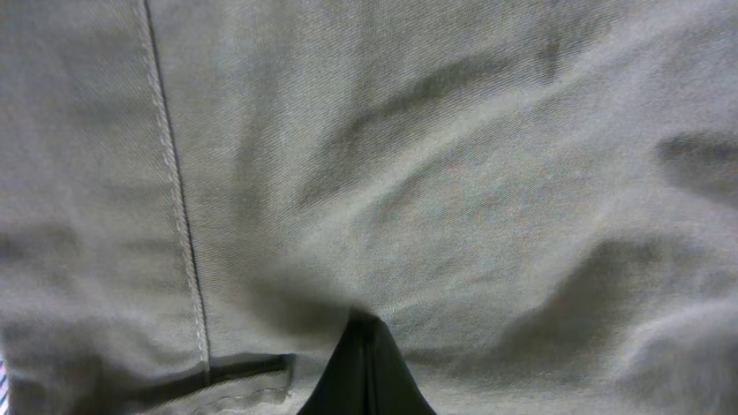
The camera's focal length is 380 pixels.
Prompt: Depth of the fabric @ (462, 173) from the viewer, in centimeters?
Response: 8 cm

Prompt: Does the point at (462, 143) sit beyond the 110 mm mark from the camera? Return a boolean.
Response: false

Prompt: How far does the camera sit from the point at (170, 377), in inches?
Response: 3 in

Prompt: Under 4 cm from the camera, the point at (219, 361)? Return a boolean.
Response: false

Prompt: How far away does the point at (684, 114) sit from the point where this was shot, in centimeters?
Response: 9 cm

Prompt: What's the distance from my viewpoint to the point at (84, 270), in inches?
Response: 3 in

